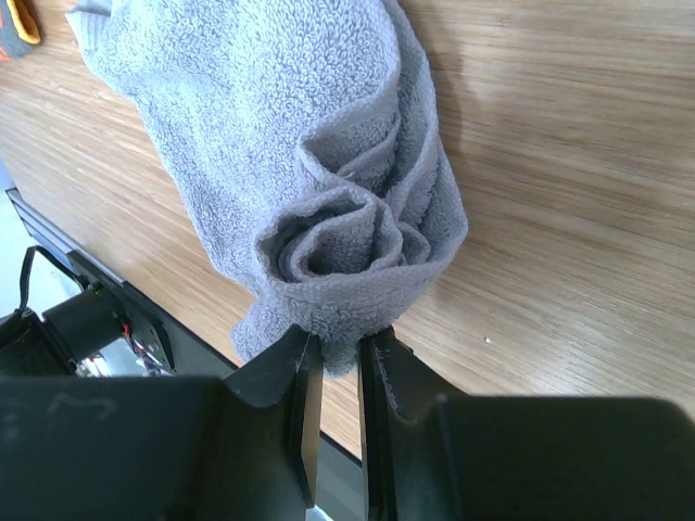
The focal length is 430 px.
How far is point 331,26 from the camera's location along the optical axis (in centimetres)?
11.9

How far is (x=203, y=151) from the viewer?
0.610ft

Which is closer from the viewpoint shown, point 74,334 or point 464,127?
point 464,127

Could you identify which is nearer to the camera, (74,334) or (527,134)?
(527,134)

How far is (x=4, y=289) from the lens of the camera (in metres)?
0.652

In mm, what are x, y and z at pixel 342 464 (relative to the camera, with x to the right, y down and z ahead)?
(-4, 135, 279)

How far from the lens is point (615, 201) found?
100mm

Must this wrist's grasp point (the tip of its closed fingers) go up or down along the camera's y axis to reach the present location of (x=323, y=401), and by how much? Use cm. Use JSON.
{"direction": "down", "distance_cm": 6.8}

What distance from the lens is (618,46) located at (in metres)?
0.086

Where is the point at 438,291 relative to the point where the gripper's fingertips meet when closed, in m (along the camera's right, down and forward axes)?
(0.034, -0.007, 0.002)

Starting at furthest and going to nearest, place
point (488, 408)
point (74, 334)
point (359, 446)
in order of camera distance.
point (74, 334) → point (359, 446) → point (488, 408)

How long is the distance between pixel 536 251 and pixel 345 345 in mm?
60

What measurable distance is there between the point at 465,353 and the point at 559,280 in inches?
2.01

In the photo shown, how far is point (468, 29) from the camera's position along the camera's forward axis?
10.3 centimetres

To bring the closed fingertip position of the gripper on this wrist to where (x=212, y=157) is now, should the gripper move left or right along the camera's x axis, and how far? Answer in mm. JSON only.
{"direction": "left", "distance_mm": 56}

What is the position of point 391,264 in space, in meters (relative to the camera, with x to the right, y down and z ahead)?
(0.011, 0.001, 0.109)

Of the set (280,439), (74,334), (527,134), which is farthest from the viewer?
(74,334)

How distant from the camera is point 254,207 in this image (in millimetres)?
178

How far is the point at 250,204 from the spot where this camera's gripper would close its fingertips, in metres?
0.064

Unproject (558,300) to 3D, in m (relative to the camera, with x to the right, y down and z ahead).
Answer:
(0.060, 0.012, 0.122)

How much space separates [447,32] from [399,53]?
1.3 centimetres

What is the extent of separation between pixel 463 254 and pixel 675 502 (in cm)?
11.0

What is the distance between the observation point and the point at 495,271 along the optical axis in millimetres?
131

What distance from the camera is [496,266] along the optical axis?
13.0 cm

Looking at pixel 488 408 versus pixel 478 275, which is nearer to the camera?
pixel 488 408

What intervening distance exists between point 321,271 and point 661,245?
3.25 inches
